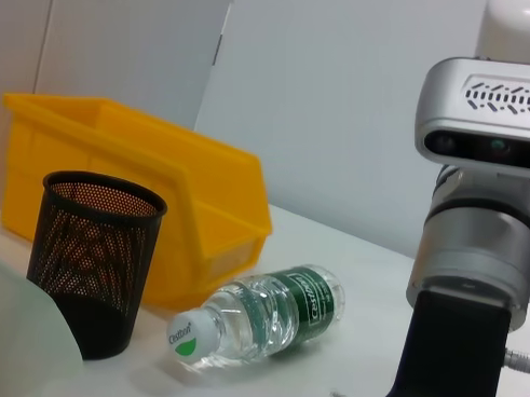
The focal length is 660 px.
What would you say the width of the bottle @ 259,314 is in centimetres? A rough figure will do.
6 centimeters
Distance of the bottle @ 259,314 from the lens in centimetres? A rough figure will do.
47 centimeters
